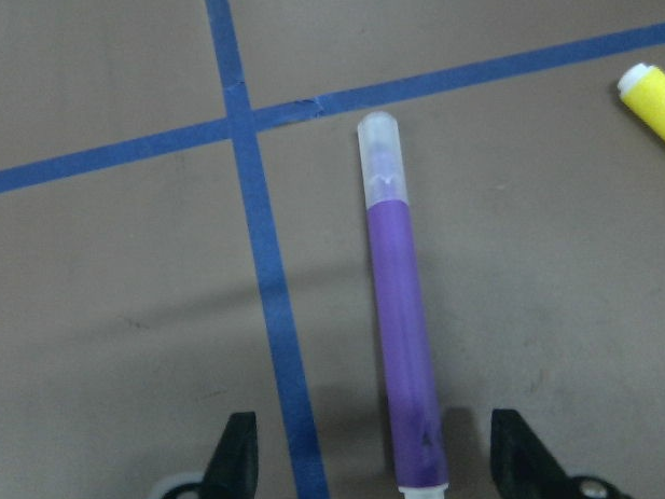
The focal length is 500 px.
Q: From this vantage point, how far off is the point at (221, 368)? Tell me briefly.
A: I'd say 6.9 in.
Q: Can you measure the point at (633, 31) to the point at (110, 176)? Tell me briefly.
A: They're about 8.8 in apart.
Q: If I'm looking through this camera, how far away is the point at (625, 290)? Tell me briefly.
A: Somewhere near 7.0 in.
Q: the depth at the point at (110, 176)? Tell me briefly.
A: The depth is 7.8 in.
